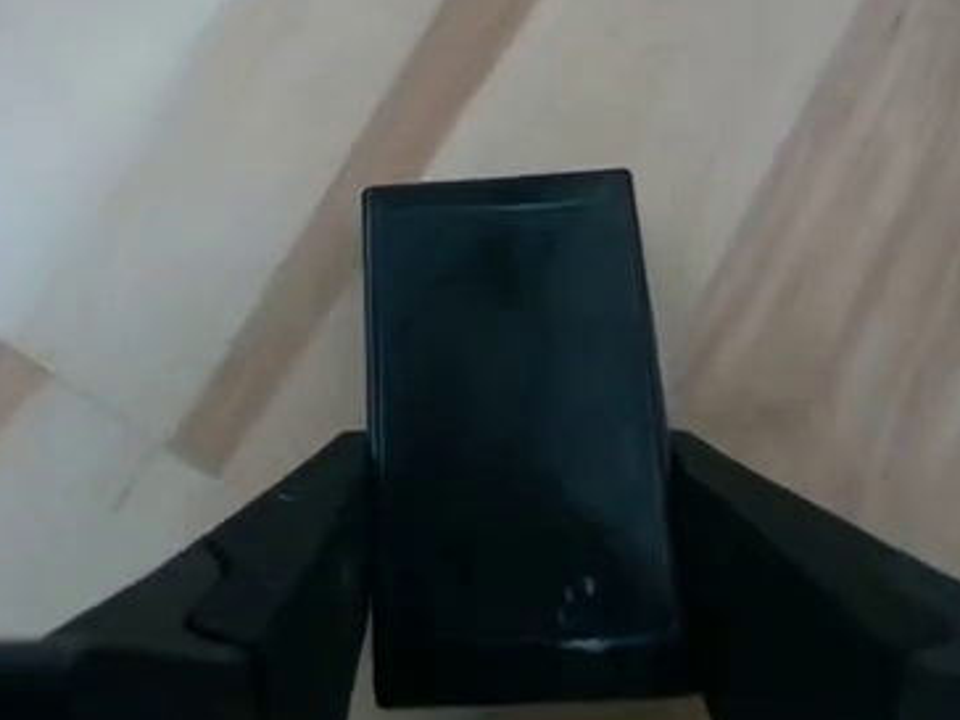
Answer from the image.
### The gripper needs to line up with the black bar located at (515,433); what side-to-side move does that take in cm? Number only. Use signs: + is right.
-0.2

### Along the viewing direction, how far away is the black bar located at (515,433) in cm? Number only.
8.9

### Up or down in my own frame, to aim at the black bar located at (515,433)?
up

